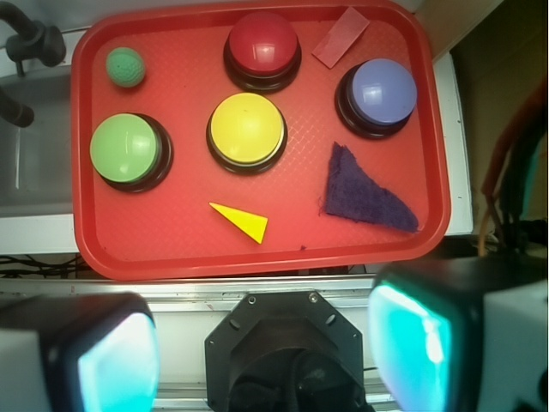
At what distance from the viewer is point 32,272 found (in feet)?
1.008

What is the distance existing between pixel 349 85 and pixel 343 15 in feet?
0.305

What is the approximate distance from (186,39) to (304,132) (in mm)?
175

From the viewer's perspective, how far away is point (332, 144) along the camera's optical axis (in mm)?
314

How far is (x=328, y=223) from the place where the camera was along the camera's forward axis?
1.015 feet

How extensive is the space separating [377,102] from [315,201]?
0.122 meters

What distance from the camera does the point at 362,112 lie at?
0.291 metres

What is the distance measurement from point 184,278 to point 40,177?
20.8 cm

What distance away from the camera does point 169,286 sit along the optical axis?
28.2 cm

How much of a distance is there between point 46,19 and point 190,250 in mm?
317

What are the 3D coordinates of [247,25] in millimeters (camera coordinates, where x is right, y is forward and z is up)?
(-14, 288, 193)

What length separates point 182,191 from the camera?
30.9 cm

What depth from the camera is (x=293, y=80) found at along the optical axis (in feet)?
1.036

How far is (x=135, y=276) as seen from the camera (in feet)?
0.950

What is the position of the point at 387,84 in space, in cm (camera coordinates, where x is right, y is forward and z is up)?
(13.2, 28.8, 13.1)

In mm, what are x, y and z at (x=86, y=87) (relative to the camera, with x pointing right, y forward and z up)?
(-198, 307, 139)

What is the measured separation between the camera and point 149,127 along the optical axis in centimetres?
27.5

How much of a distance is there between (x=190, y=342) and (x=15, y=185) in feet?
0.897
